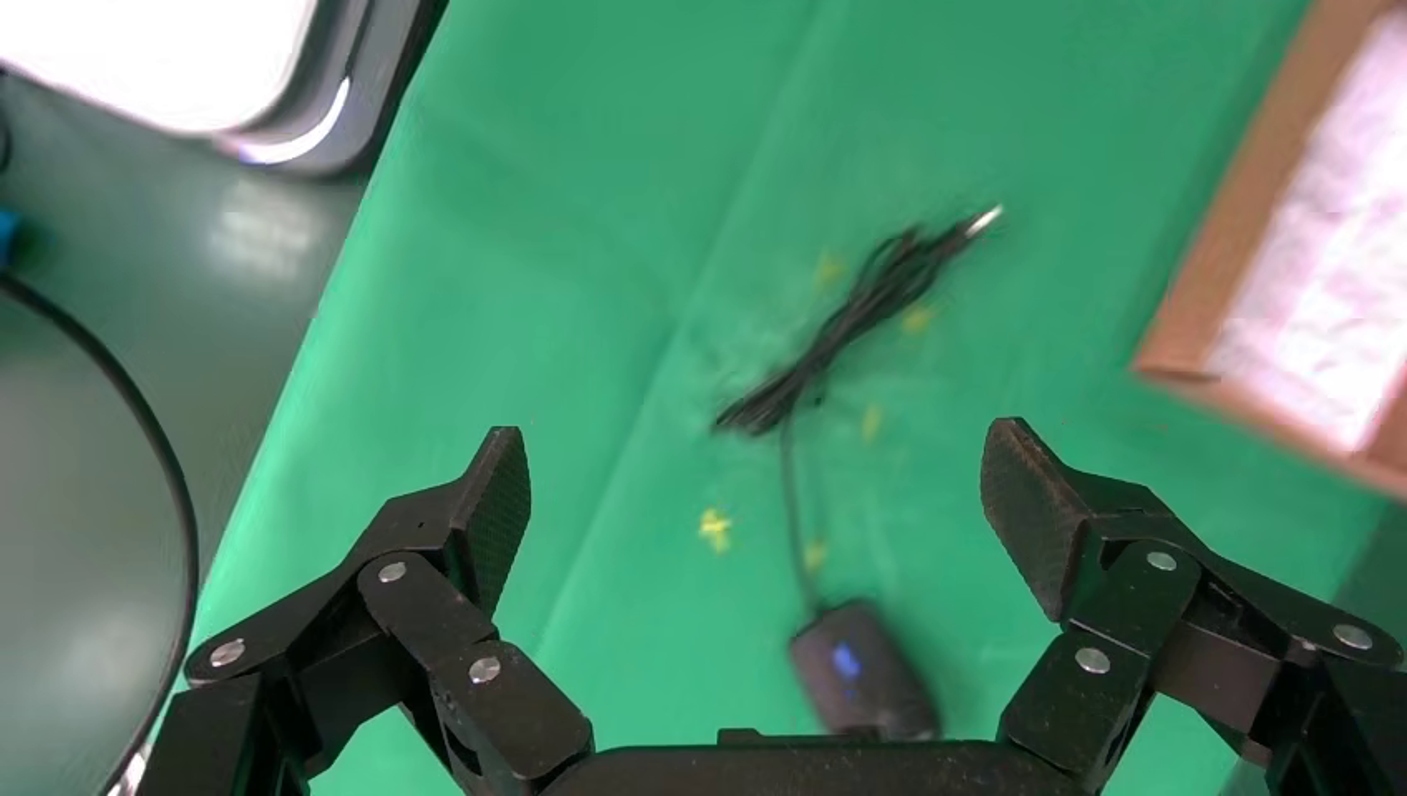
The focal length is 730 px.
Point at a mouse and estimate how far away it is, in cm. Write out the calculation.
Location: (861, 684)
Endpoints: (814, 709), (906, 660)
Apparent span = √((906 - 814)² + (709 - 660)²) = 104 px
Real span ≈ 5.4 cm
Distance = focal length × real span / apparent span = 730 × 5.4 / 104 = 37.9 cm
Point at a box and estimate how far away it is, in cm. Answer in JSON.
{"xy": [1276, 335], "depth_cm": 38.2}
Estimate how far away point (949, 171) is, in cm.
35.8
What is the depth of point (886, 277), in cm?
36.0
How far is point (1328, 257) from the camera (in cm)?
37.8
